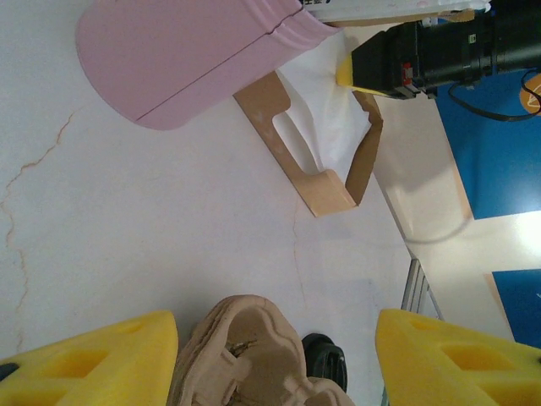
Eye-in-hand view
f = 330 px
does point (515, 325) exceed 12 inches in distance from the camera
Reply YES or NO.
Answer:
YES.
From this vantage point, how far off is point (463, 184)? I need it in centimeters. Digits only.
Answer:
57.5
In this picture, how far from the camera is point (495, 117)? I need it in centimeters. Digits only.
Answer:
49.9
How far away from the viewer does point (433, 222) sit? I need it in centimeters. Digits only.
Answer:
63.9
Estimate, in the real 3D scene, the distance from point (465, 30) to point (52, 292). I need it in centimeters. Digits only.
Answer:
37.4
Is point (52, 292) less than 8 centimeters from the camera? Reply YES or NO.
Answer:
NO.
